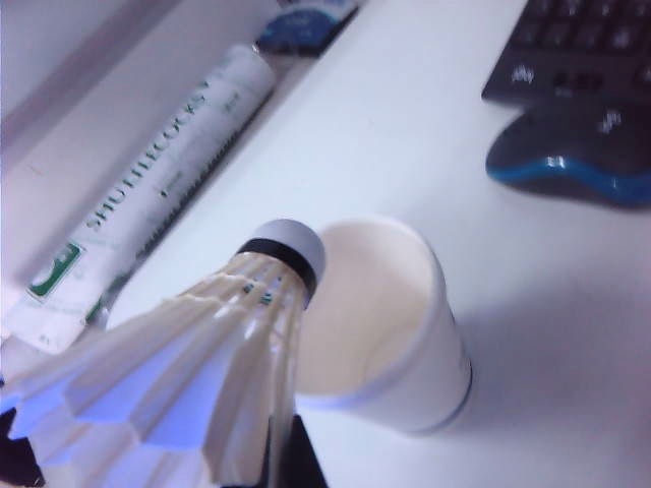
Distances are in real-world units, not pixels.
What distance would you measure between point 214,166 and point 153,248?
0.116 metres

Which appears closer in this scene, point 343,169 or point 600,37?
point 600,37

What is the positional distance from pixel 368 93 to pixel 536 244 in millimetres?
213

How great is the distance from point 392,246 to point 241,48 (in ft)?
1.534

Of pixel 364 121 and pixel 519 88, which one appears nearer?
pixel 519 88

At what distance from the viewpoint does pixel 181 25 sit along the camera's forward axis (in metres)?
0.573

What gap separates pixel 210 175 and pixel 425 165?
0.997ft

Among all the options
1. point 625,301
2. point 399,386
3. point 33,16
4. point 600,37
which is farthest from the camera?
point 33,16

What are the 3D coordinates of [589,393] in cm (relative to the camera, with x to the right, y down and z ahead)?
(10.7, 6.3, 19.3)

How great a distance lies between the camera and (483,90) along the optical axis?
0.310 m

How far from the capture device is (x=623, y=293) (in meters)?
0.208

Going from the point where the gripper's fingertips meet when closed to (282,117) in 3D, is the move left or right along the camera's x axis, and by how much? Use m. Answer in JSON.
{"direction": "left", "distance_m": 0.037}

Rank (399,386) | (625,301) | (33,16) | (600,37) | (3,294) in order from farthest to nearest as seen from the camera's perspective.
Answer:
(3,294) → (33,16) → (600,37) → (625,301) → (399,386)

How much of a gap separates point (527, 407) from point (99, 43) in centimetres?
55.5

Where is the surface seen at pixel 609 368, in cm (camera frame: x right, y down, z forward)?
(11.6, 5.3, 19.4)

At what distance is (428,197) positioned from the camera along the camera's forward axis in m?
0.297

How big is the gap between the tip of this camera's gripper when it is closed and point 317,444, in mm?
158

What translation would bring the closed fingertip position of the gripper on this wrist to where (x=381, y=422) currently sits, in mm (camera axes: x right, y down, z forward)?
(29, 35, 89)

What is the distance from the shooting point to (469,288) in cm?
24.7

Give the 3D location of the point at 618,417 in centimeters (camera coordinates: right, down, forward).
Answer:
(11.4, 6.9, 18.3)

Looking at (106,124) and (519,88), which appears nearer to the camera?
(519,88)

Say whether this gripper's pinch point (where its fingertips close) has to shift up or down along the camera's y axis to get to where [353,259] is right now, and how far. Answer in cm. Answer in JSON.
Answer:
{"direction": "up", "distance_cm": 3.0}

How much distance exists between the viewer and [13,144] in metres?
0.496

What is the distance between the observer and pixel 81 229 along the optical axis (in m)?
0.479

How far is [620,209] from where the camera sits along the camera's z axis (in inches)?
9.08

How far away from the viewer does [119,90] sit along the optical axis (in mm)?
549

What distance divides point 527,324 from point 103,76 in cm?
52.5
